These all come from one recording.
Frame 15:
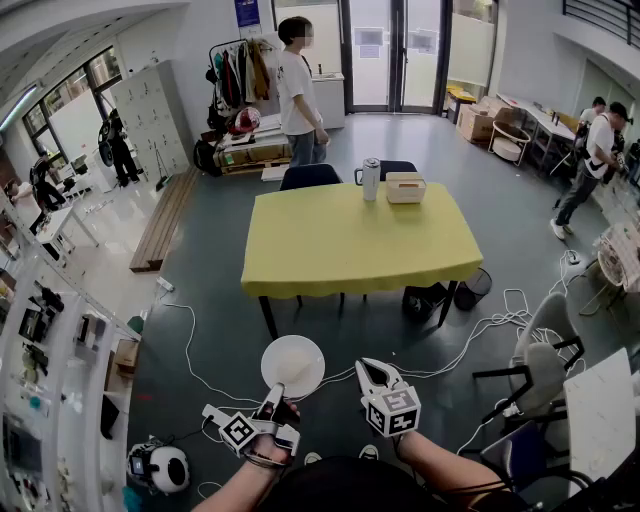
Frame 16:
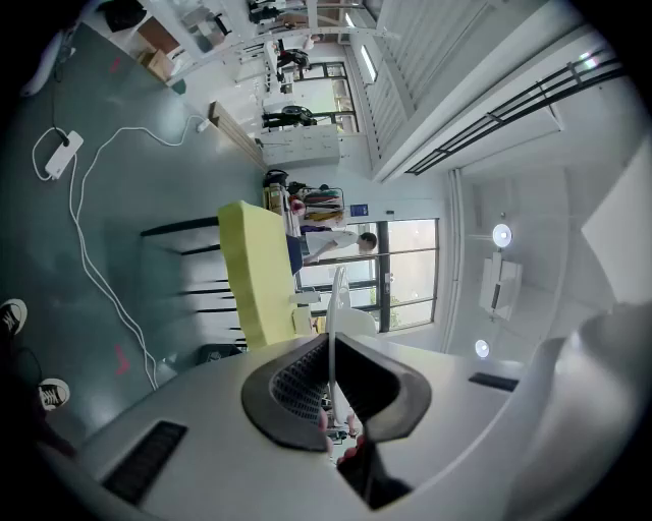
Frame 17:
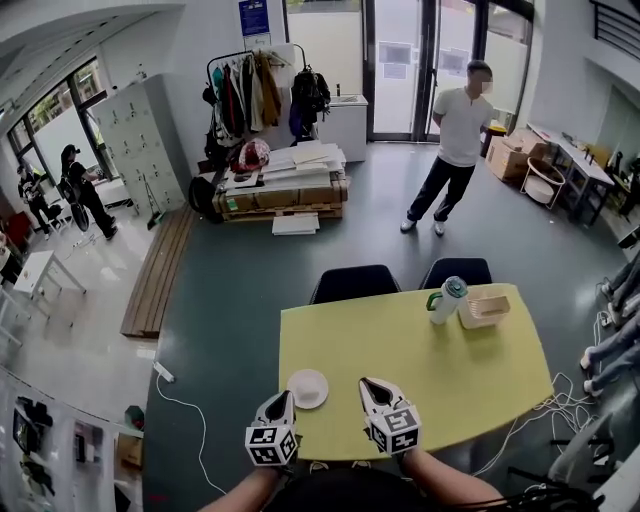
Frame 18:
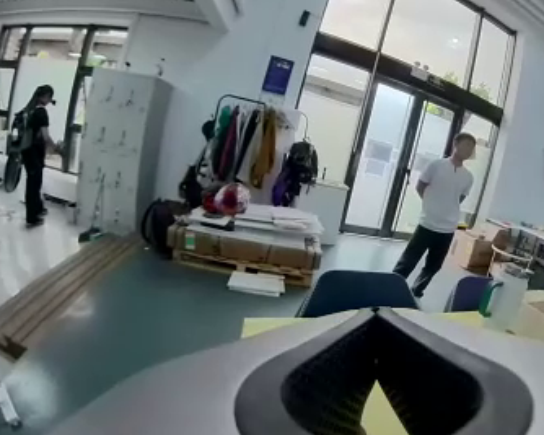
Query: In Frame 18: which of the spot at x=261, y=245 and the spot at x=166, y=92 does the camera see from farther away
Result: spot at x=166, y=92
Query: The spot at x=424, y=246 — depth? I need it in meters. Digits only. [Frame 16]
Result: 4.25
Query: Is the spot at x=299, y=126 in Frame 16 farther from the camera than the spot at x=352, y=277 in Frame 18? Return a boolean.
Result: True
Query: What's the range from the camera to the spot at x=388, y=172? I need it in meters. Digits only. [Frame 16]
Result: 3.09
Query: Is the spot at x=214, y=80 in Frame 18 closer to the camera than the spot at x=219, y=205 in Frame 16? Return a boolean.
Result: False
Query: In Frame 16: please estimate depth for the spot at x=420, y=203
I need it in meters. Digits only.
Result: 3.80
